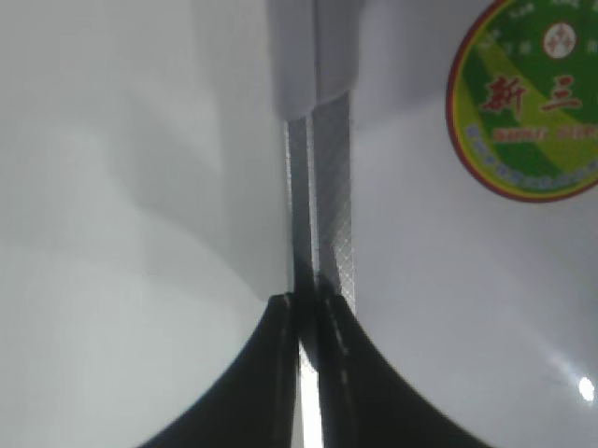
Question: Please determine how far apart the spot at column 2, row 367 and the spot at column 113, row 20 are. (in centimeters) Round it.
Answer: approx. 9cm

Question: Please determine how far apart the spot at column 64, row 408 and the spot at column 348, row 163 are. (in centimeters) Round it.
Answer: approx. 10cm

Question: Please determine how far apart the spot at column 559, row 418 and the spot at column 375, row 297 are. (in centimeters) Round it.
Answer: approx. 7cm

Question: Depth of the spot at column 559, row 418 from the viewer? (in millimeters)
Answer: approx. 142mm

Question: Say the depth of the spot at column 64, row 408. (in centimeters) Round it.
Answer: approx. 13cm

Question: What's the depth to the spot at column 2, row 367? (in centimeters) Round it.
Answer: approx. 12cm

